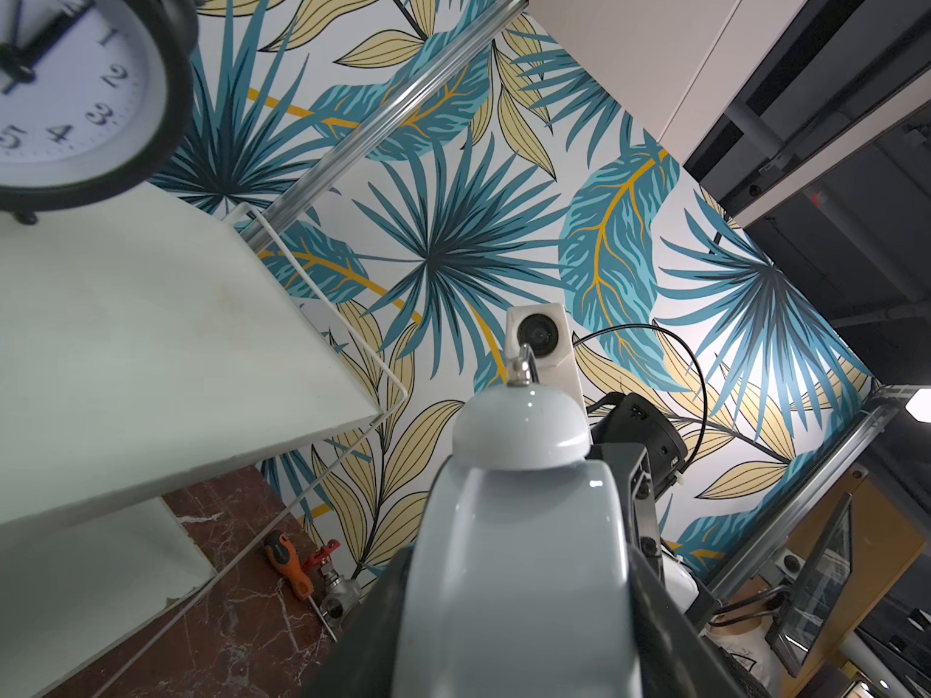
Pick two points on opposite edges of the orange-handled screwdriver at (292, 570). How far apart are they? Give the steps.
Actual size ≈ 10.3 cm
Endpoints: (268, 534), (309, 596)
Size in the image = √((309 - 268)² + (596 - 534)²) = 74 px
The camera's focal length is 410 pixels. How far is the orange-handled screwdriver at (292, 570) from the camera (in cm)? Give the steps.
Depth = focal length × actual size / size in the image = 410 × 10.3 / 74 = 57.1 cm
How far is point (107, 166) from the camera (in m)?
0.152
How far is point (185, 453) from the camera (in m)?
0.137
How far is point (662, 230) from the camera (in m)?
0.786
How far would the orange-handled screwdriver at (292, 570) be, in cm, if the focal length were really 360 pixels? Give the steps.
Depth = focal length × actual size / size in the image = 360 × 10.3 / 74 = 50.1 cm
